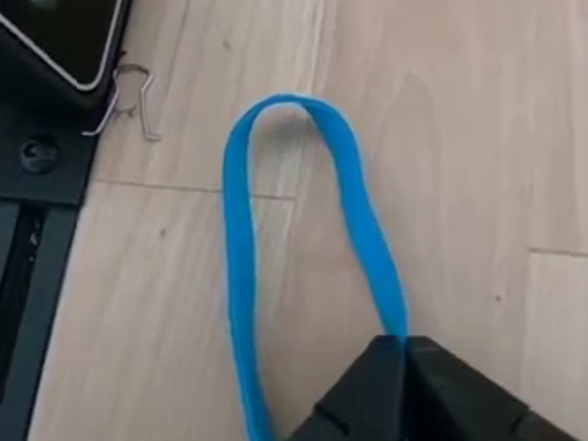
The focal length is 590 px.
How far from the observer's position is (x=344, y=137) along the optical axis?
0.110m

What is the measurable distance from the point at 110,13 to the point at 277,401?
0.080m

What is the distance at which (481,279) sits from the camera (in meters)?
0.101

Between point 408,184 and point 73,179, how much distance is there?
63 millimetres

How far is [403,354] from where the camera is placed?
0.311 ft

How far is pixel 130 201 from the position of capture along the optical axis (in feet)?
0.375

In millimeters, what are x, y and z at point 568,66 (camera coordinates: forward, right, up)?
(109, 52, 29)

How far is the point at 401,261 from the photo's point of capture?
0.104m

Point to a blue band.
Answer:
(301, 239)

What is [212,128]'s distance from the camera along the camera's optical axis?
0.116 meters

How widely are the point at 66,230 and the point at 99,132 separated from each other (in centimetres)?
2.0

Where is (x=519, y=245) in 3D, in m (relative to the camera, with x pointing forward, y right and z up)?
(0.101, 0.040, -0.004)

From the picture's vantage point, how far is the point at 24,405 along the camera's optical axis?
107 millimetres

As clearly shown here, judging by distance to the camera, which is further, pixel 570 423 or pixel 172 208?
pixel 172 208

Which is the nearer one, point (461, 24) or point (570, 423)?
point (570, 423)

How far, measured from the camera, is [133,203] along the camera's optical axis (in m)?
0.114
